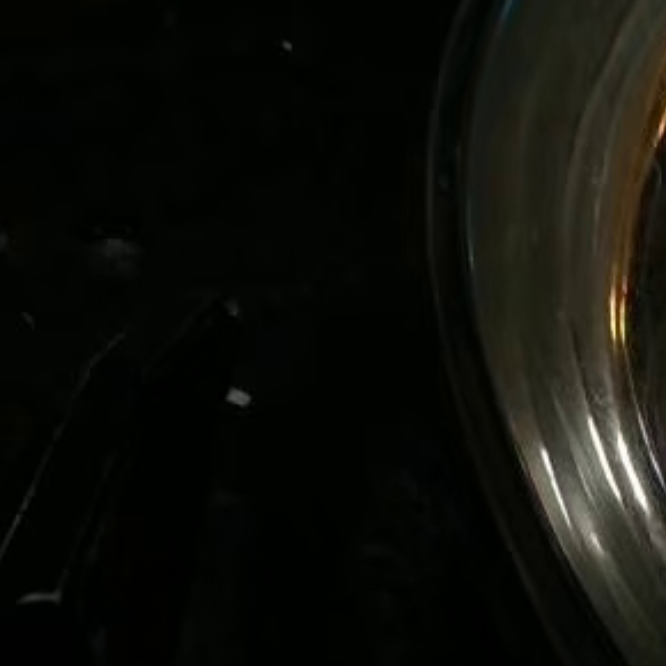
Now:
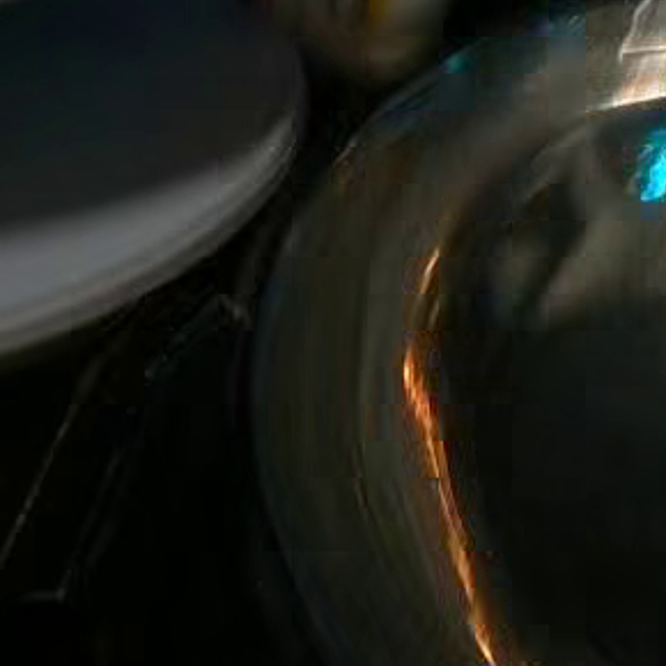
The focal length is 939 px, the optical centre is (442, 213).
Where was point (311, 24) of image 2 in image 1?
out of view
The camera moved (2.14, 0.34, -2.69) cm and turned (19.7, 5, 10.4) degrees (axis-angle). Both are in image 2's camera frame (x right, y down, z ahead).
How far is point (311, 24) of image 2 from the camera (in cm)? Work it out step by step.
Match in image 1: out of view, so can't triangulate
Depth ≈ 34.8 cm
